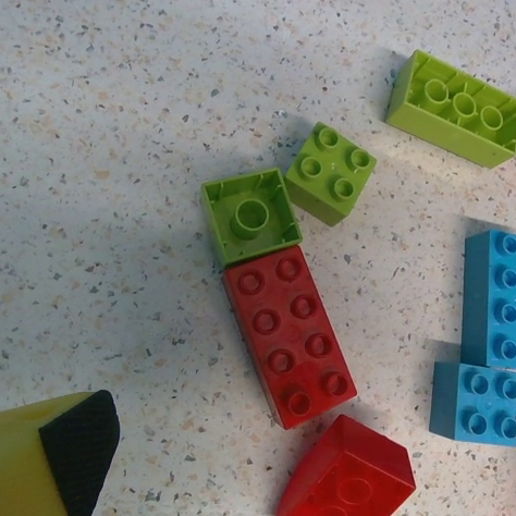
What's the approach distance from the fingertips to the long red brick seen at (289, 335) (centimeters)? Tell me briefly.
Roughly 6.4 centimetres.
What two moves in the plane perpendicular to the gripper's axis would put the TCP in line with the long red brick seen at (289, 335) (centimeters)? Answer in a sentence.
It's 1.1 centimetres left and 2.6 centimetres down in the gripper's frame.
